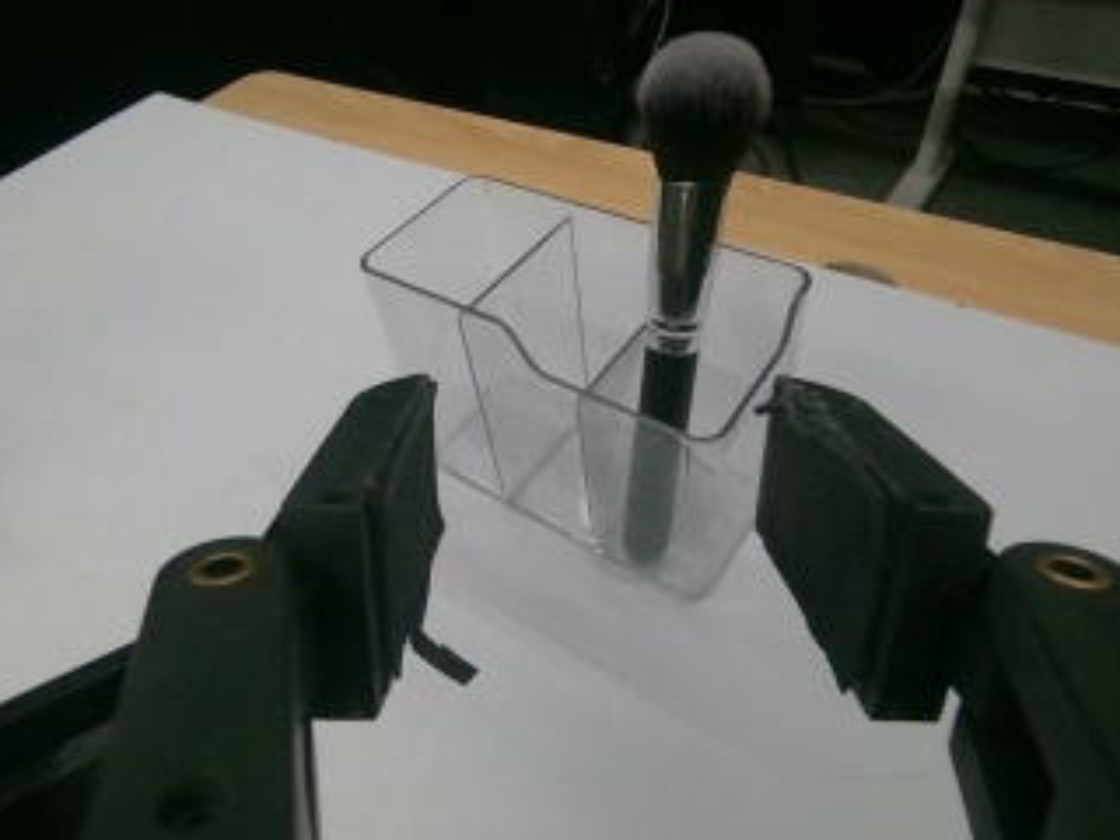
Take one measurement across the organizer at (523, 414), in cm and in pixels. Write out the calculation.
Real size ≈ 11.4 cm
Edges: (522, 514), (608, 214)
Apparent size = √((608 − 522)² + (514 − 214)²) = 312 px
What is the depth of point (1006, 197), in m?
1.555
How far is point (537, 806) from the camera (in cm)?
22.3
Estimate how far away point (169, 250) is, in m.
0.448
